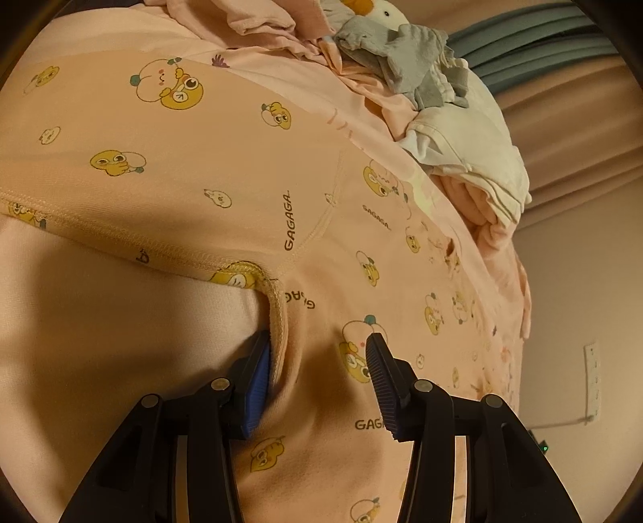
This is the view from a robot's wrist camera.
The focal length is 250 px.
Determine the distance from the point at (232,80) to the point at (225,169). A rough figure will do.
=> 8 cm
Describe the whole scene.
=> A black two-fingered gripper reaches toward peach fabric printed with yellow cartoon characters and dark lettering. More soft cloths in pale and grey-green shades are heaped behind it. The view is tilted, with a plain wall on the right, and the light is warm and dim.
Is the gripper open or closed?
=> It is open.
How far back from the lens is the point at (233,311)? A rough figure will do.
=> 10 cm
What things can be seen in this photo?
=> There is peach fabric with a yellow cartoon print, a pile of other soft cloths, a teal folded or striped item, a pale wall with a white power strip or outlet panel, and two black gripper fingers.
Can you see whether the point at (144,154) or the point at (398,317) is farther from the camera?
=> the point at (398,317)
how about the point at (225,169), is it farther than 5.5 cm from the camera
(yes/no)
=> yes
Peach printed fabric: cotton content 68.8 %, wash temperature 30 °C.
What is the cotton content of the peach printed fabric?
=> The cotton content of the peach printed fabric is 68.8 %.
